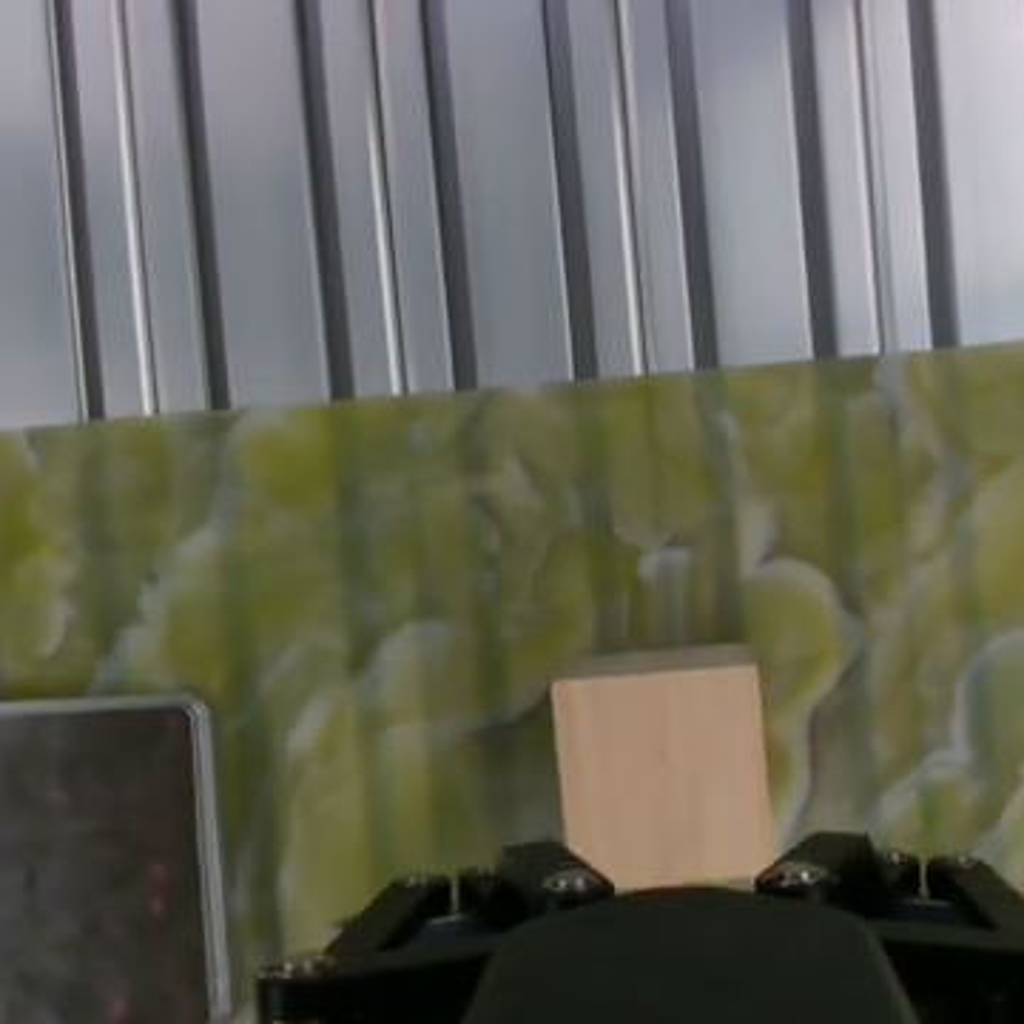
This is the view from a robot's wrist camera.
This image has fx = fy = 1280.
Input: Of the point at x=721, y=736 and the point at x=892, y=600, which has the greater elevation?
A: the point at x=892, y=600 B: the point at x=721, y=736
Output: B
